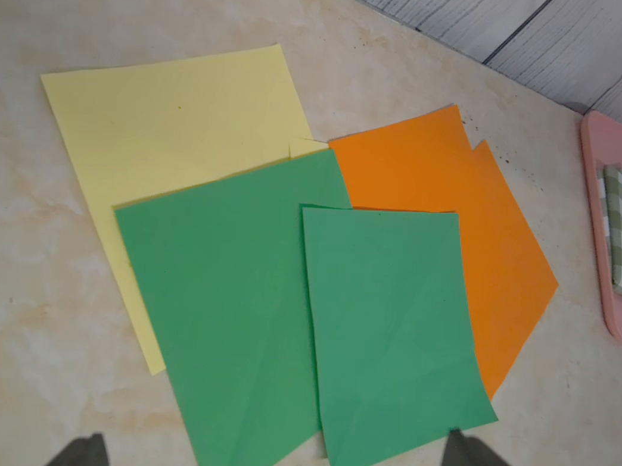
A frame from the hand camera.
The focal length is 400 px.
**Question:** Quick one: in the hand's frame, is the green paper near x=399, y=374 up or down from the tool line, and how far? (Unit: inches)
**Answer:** The up/down move of the end effector in its own frame that lines it up with the green paper near x=399, y=374 is 7 inches down.

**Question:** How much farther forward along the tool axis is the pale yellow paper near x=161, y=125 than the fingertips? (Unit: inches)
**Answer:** The forward distance from the fingertips along the tool axis to the pale yellow paper near x=161, y=125 is 9 inches.

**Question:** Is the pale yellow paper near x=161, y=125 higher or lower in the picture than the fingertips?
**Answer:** In the picture, the pale yellow paper near x=161, y=125 appears higher than the fingertips.

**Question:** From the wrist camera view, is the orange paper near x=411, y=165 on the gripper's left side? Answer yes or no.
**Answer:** no

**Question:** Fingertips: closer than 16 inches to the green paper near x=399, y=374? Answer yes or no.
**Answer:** yes

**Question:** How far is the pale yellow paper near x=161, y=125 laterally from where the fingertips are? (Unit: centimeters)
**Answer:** The sideways correction needed to align the end effector with the pale yellow paper near x=161, y=125 is 7 centimeters to the left.

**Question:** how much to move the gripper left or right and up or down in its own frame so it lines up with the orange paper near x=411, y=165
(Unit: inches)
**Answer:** In the gripper's frame, pointing the fingers straight at the orange paper near x=411, y=165 calls for a shift of 6 inches to the right and 2 inches down.

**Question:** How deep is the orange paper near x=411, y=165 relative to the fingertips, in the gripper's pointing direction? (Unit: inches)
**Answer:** In the gripper's forward direction, the gap from the tips to the orange paper near x=411, y=165 measures 12 inches.

